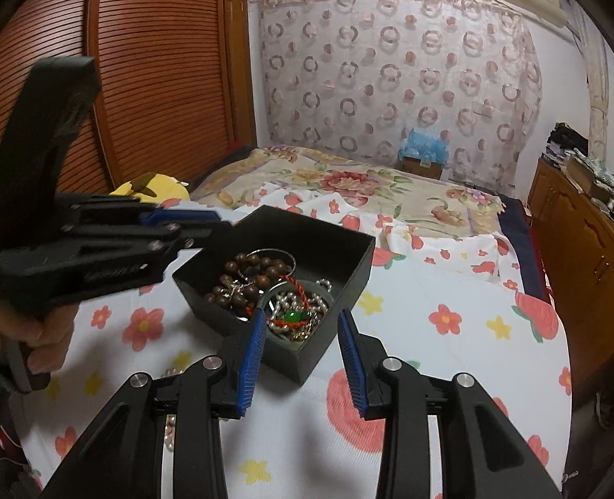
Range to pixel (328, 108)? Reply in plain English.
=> 1.819 meters.
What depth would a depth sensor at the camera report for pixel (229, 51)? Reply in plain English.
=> 0.944 meters or so.
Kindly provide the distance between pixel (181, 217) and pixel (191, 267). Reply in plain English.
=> Looks like 0.062 meters.
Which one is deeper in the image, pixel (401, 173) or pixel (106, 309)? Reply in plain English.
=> Pixel (401, 173) is further away.
